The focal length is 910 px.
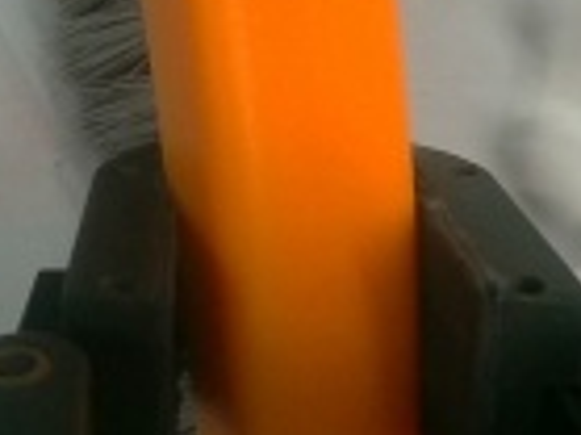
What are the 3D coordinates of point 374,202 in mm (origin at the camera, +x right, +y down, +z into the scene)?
(8, -1, 86)

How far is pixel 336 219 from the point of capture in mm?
85

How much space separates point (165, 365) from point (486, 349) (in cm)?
2.6

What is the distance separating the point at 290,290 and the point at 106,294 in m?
0.019

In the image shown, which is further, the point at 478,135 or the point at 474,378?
the point at 478,135

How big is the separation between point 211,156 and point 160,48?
13 mm

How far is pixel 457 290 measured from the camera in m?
0.082

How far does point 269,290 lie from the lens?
85mm

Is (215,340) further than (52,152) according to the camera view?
No

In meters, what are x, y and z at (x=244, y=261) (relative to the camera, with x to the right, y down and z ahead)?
(-0.004, 0.004, 0.084)

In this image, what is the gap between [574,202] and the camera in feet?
0.530

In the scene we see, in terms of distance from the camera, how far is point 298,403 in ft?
0.284

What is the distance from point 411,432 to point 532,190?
80mm

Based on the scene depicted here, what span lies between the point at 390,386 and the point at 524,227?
0.020m

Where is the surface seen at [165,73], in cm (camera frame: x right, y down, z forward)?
(-1.2, -1.4, 8.8)

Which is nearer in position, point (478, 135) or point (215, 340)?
point (215, 340)

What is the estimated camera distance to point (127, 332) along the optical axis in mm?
73

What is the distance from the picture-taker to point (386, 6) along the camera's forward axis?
0.084m

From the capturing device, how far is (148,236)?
0.276 feet

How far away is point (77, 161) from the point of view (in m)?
0.149
